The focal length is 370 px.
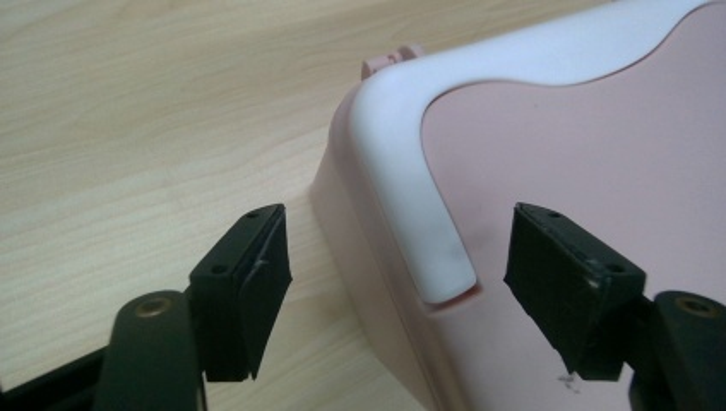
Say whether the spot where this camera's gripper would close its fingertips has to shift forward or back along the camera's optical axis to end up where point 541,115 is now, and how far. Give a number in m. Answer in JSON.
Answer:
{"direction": "forward", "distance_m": 0.022}

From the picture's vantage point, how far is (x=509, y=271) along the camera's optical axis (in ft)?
0.350

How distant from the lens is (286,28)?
0.278m

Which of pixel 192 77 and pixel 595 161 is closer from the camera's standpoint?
pixel 595 161

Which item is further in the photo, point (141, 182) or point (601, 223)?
point (141, 182)

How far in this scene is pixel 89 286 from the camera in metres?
0.223

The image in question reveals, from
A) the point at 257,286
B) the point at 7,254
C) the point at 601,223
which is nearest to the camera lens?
the point at 257,286

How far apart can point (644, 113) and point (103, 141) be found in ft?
0.960

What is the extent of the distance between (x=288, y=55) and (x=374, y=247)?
0.644 feet

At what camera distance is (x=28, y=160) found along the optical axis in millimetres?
224

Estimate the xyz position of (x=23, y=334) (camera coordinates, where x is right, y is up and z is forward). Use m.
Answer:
(-0.195, -0.074, 0.211)

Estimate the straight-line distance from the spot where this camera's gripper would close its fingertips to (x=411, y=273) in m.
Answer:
0.016

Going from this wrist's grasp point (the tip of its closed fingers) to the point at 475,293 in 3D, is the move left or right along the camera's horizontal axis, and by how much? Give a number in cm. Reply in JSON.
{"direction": "right", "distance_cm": 2.7}

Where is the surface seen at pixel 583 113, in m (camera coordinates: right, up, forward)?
(0.084, 0.035, 0.140)

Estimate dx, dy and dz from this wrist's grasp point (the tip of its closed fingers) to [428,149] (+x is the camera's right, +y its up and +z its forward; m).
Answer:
(0.012, 0.026, 0.008)

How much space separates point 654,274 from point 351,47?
244 mm

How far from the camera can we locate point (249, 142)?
10.20 inches

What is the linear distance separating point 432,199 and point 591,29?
3.95 inches

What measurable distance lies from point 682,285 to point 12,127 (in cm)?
35.2

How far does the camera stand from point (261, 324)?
0.259 feet

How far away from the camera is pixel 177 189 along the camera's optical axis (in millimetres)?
243

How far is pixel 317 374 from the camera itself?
0.811ft

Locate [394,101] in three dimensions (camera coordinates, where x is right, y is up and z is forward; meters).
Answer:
(0.010, 0.034, 0.122)

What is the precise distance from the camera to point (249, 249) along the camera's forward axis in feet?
0.254

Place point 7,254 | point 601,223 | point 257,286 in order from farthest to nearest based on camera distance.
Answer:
point 7,254 > point 601,223 > point 257,286

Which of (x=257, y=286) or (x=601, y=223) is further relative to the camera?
(x=601, y=223)

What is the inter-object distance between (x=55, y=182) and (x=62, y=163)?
0.012 meters
